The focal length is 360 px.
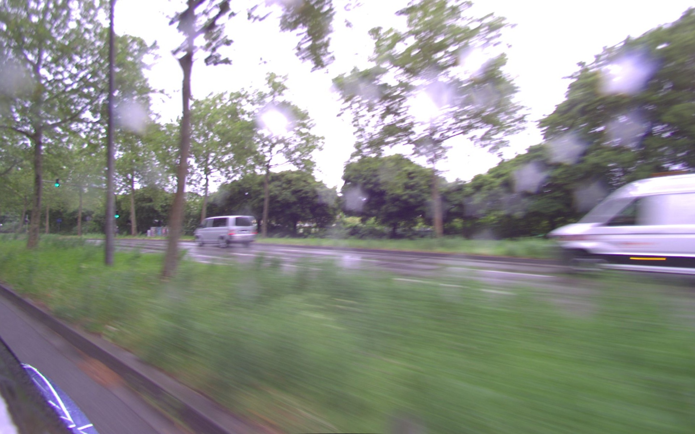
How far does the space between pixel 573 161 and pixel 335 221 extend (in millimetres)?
22600

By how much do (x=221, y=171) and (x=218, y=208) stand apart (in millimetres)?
11103

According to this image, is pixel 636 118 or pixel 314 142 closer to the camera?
pixel 636 118

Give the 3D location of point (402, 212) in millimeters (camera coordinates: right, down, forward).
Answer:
(4462, -226, 26594)

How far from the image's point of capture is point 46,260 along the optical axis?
34.2 feet

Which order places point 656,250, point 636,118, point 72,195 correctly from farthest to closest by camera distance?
point 72,195
point 636,118
point 656,250

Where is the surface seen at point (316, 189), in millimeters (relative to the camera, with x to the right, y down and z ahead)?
(-2418, -2369, 33626)

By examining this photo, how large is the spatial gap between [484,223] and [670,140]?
1341 cm

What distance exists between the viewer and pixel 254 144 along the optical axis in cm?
2572

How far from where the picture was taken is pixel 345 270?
94.8 feet

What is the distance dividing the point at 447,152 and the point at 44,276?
17649 mm

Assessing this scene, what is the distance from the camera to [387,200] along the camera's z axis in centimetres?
2686

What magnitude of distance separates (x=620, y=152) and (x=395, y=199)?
12963mm

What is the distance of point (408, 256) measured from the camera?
16765 millimetres

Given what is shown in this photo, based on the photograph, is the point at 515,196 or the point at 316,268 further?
the point at 515,196

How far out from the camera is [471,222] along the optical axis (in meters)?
29.2

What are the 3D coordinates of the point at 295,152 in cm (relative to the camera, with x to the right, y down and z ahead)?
(-337, -451, 2630)

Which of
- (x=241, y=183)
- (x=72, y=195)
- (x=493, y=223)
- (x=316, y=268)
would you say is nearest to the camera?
(x=316, y=268)

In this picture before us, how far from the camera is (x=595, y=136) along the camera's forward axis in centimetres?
1994

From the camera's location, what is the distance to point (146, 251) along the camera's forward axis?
1255cm

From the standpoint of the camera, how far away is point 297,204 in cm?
3648

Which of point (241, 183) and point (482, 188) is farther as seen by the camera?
point (241, 183)

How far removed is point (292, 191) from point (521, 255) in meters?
24.4
